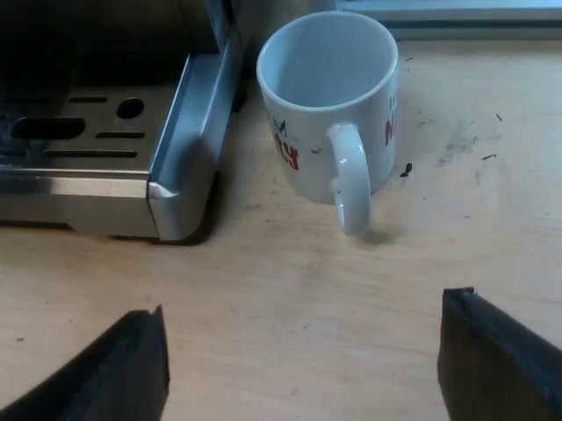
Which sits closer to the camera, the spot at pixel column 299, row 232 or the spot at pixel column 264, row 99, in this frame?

the spot at pixel column 264, row 99

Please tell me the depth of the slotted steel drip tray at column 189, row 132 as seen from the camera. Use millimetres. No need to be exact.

355 mm

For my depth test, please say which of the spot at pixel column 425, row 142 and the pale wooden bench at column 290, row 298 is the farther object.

the spot at pixel column 425, row 142

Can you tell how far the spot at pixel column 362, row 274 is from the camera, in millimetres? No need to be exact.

342 mm

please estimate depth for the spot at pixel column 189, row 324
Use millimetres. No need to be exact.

340 mm

